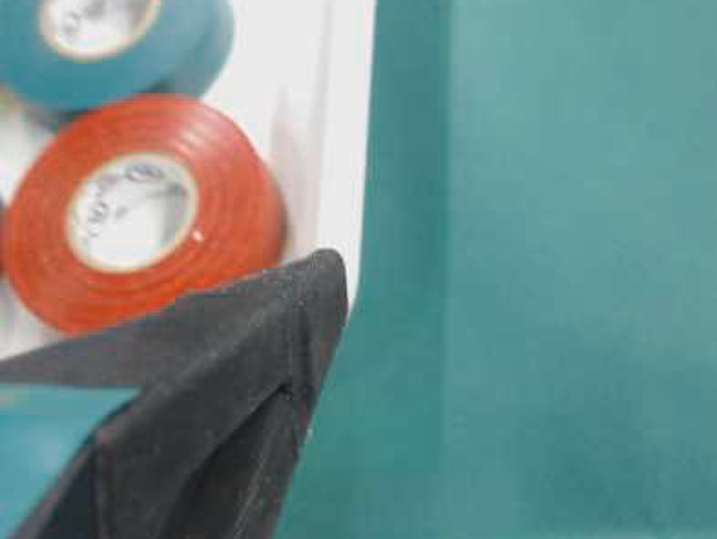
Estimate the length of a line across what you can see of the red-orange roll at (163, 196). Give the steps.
True span ≈ 7.5 cm
Edges: (2, 259), (260, 159)
Span in pixels = √((260 - 2)² + (259 - 159)²) = 277 px
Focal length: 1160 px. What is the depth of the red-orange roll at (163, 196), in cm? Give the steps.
Distance from the camera = focal length × true span / span in pixels = 1160 × 7.5 / 277 = 31.4 cm
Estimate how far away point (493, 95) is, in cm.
34.3
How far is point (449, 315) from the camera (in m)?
0.312
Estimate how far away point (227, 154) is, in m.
0.321
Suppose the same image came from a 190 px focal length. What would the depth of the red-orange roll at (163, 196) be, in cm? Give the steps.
Distance from the camera = focal length × true span / span in pixels = 190 × 7.5 / 277 = 5.1 cm
